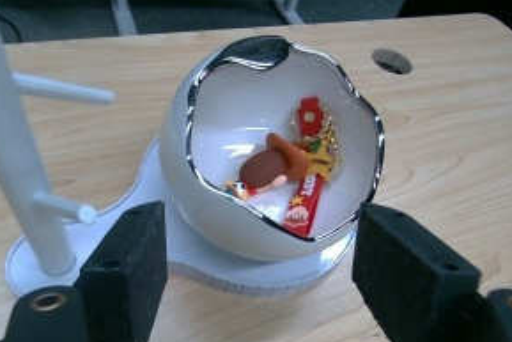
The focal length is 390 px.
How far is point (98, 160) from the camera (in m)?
0.30
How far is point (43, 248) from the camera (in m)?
0.20
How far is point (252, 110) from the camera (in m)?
0.27
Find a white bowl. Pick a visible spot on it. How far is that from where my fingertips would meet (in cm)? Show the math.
Where the fingertips would meet: at (258, 235), depth ≈ 11.4 cm
White bowl: at (241, 91), depth ≈ 25.9 cm
Forward = object depth - fingertip depth = 25.9 - 11.4 = 14.5 cm
Right of the fingertips ≈ 0.2 cm
Down from the fingertips ≈ -8.7 cm
Distance = √(forward² + right² + down²) = √(14.5² + 0.2² + (-8.7)²) = 16.9 cm
